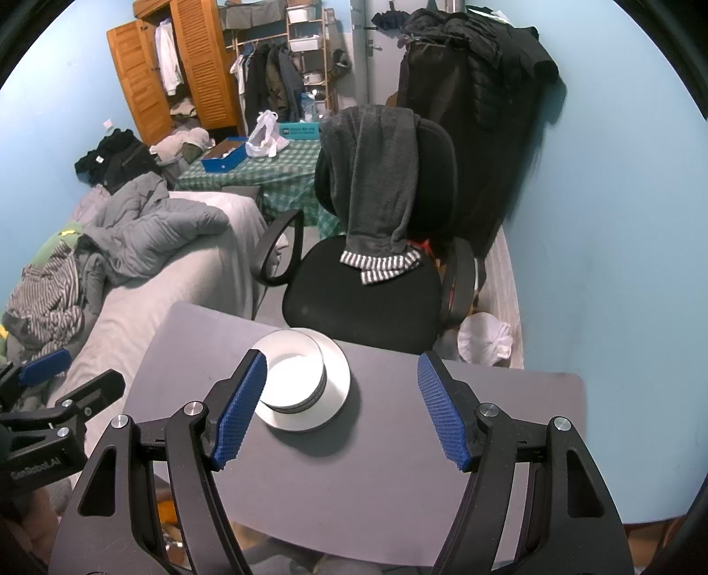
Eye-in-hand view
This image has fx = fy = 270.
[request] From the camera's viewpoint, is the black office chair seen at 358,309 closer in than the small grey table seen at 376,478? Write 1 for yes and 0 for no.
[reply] 0
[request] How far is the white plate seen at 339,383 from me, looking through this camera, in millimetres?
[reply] Approximately 395mm.
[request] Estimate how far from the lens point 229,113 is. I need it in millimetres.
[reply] Close to 1745mm.
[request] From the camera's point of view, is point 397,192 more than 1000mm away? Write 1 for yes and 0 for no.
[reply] 0
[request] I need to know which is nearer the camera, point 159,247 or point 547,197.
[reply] Should be point 547,197.
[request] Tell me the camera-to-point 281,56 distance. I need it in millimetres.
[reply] Around 1365mm.
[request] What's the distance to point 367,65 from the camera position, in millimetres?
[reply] Roughly 1967mm from the viewpoint.
